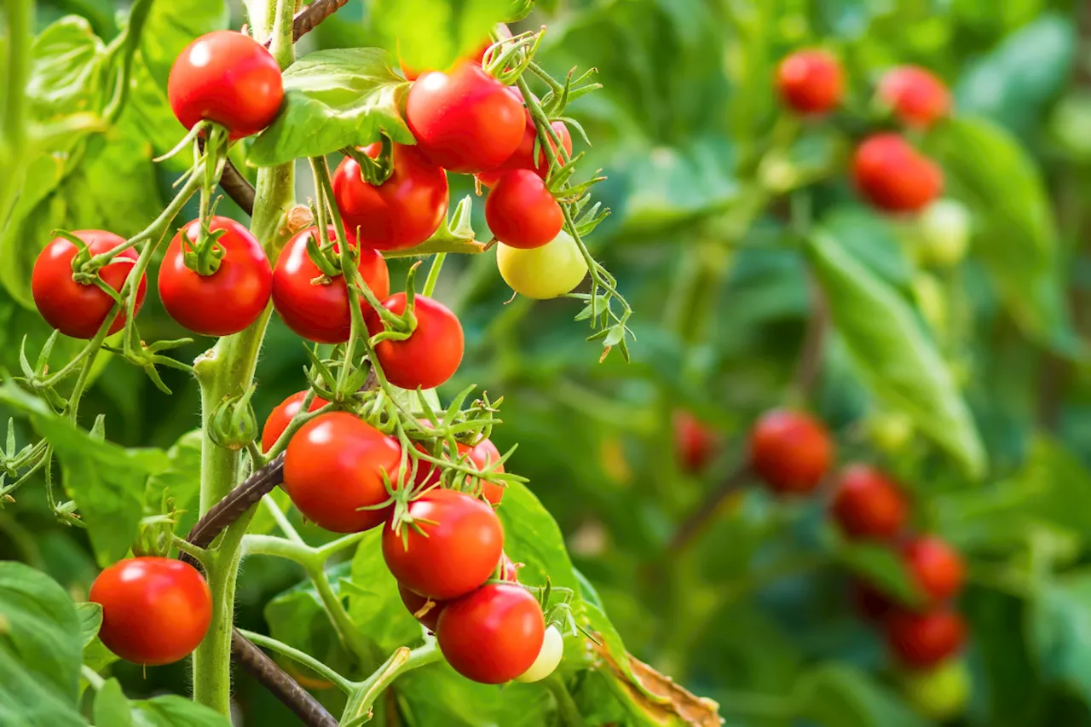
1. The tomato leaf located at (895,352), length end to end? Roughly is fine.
Approximately 13 cm.
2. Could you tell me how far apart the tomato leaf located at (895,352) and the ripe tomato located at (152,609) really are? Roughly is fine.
Approximately 41 cm.
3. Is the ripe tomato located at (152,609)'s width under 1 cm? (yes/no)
No.
